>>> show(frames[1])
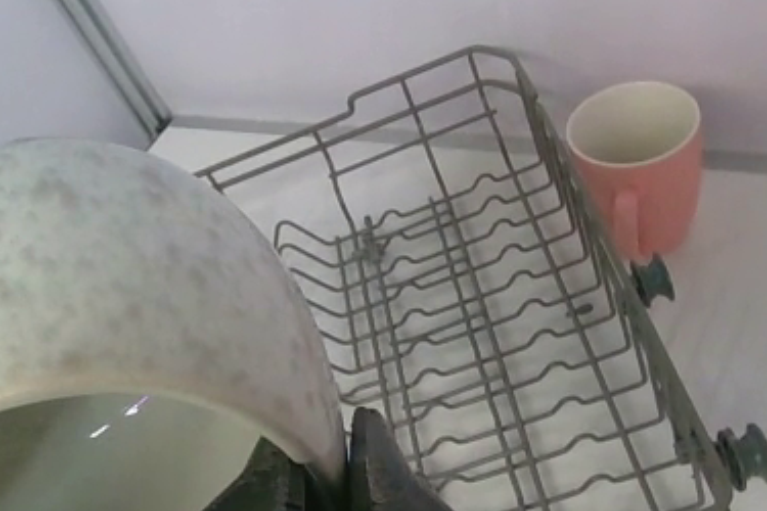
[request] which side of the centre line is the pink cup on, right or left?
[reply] right
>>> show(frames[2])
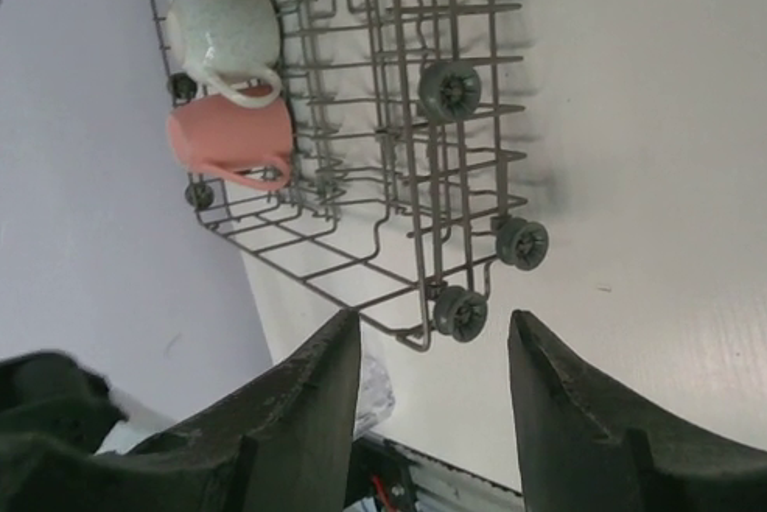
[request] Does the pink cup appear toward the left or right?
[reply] left
